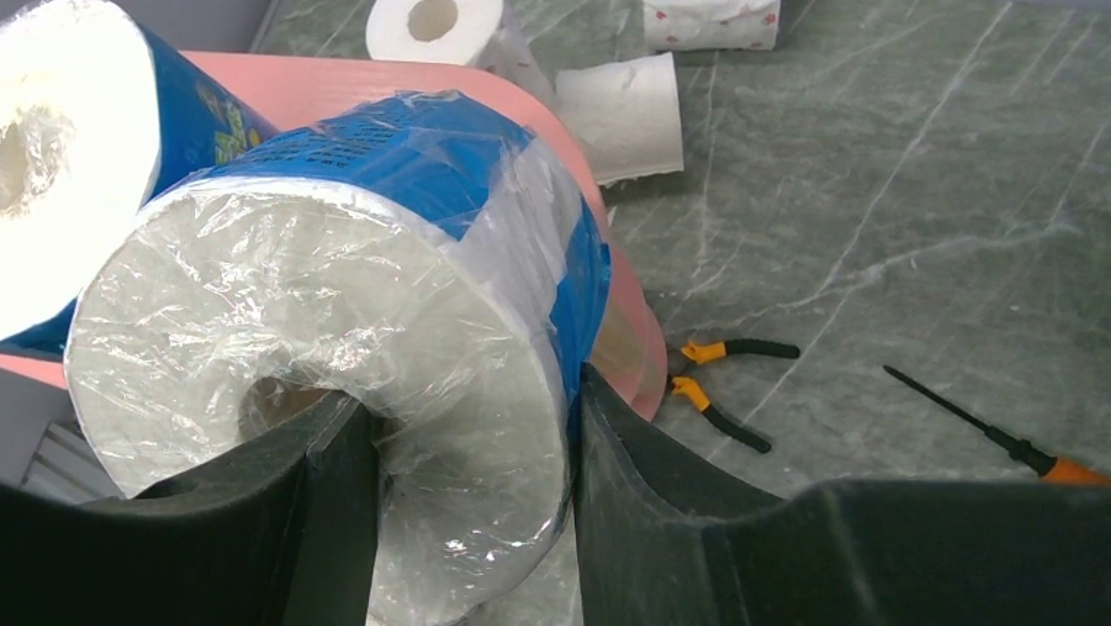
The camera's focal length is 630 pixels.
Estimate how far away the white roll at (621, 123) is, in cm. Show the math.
True size ≈ 10.1 cm
Opposite edges: (611, 64), (631, 179)
Size in pixels = √((631 - 611)² + (179 - 64)²) = 117 px
Distance = focal length · true size / size in pixels = 630 · 10.1 / 117 = 54.4 cm
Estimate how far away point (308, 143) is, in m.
0.124
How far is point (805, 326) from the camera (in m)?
0.541
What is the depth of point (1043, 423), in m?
0.474
